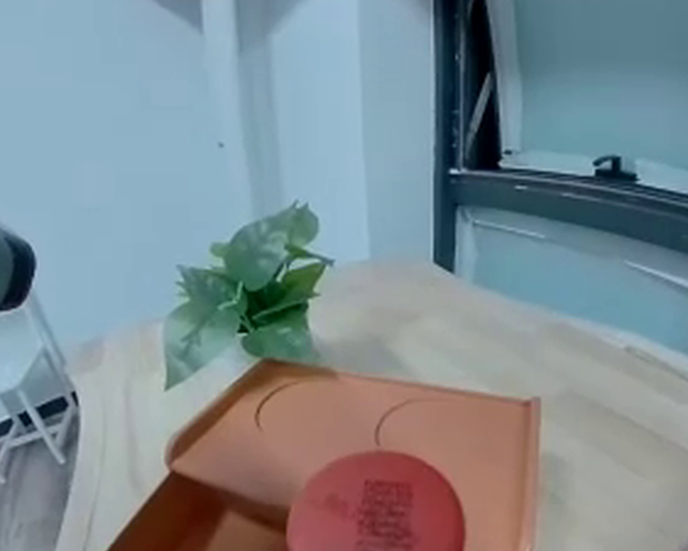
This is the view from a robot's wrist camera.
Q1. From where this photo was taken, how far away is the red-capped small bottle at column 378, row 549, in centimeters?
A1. I'd say 5.4cm.

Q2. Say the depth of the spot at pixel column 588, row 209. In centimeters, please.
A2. 78.6cm from the camera.

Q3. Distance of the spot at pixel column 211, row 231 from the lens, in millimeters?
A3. I'd estimate 1907mm.

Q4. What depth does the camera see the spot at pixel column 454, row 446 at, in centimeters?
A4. Depth: 21.6cm.

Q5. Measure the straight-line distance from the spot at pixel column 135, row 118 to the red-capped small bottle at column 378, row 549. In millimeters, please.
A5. About 2039mm, straight-line.

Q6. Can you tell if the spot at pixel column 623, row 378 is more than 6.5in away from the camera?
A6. Yes.

